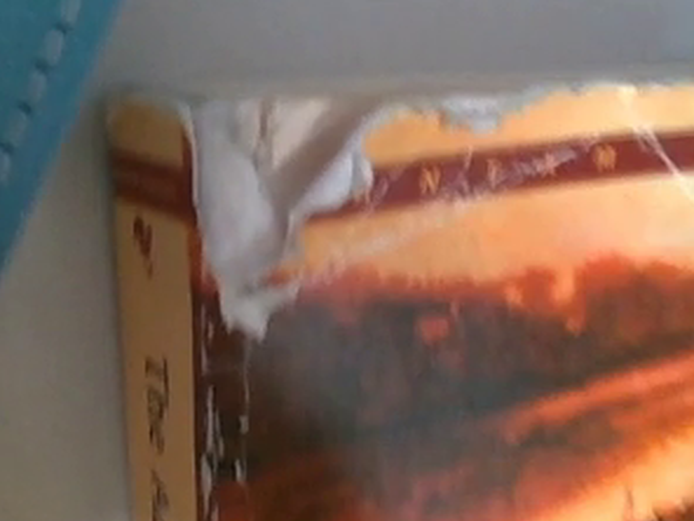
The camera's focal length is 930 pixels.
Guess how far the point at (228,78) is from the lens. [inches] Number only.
3.4
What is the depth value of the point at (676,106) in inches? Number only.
3.7
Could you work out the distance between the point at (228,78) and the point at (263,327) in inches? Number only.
1.0
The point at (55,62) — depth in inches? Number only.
2.5
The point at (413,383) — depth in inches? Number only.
3.3
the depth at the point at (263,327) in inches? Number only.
2.9
